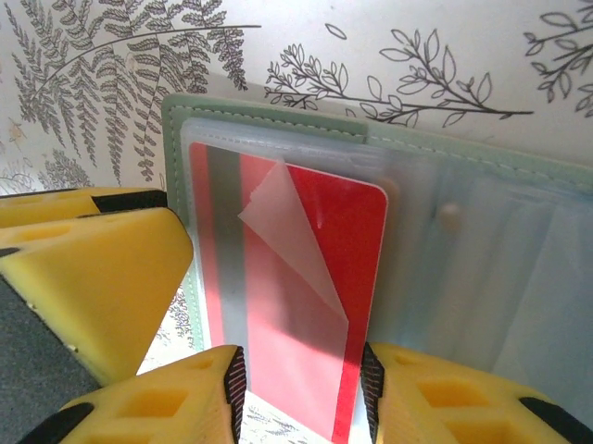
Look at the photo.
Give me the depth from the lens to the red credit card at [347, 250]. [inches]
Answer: 3.3 in
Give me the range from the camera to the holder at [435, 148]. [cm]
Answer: 7.5 cm
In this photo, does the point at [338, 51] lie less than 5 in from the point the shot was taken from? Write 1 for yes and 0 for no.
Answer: 1
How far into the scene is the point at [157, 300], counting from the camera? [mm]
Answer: 84 mm
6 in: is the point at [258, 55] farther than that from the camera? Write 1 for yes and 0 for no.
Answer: 0
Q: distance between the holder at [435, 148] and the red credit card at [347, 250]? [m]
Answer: 0.029 m
